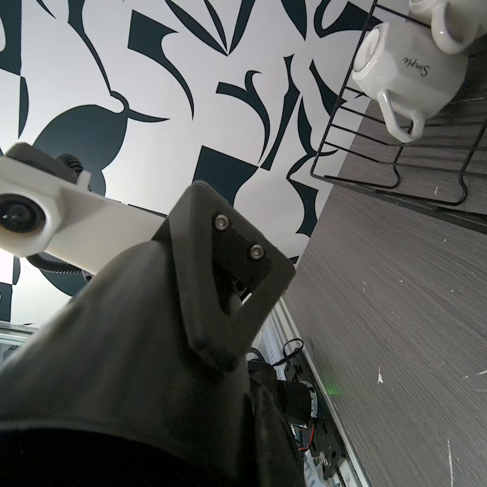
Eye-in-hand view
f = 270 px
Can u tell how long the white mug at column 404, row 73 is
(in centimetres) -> From one end to the other, the white mug at column 404, row 73 is roughly 12.1 centimetres.
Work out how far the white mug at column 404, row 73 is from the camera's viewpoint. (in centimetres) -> By my estimate, the white mug at column 404, row 73 is 31.0 centimetres from the camera.
